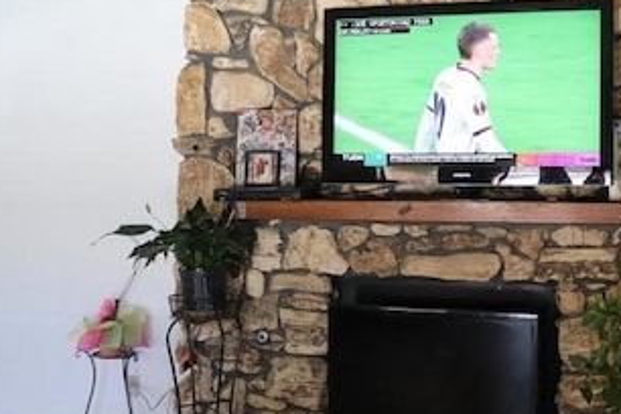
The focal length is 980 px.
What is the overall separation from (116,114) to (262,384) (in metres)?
1.61

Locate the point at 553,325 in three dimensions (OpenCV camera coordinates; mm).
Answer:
(966, 473, 3880)

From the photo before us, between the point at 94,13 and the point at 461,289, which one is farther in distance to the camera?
the point at 94,13

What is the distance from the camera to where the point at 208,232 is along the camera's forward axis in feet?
13.3

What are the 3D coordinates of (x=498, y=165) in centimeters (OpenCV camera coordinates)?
(74, -16, 387)

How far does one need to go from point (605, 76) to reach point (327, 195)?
3.99 feet

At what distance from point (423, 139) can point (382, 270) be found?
22.4 inches

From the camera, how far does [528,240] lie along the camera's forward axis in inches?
152

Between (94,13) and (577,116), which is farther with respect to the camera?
(94,13)

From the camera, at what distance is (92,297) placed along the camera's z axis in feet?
16.5

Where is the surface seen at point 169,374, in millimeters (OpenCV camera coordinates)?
(-693, 825, 4856)

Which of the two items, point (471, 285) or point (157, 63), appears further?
point (157, 63)

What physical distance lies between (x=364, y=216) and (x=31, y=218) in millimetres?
2107

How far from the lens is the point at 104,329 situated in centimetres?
461

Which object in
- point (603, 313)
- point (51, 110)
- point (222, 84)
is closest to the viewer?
point (603, 313)

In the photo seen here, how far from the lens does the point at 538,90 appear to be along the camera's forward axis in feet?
12.5

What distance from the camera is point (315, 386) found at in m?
4.16

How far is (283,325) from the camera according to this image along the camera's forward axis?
4209 millimetres

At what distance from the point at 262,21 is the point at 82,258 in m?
1.64

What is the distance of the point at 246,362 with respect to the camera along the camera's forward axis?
426 centimetres

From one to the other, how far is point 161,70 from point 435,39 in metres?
1.53

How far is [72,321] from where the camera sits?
5085 mm

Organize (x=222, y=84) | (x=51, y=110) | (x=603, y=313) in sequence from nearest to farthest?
(x=603, y=313)
(x=222, y=84)
(x=51, y=110)
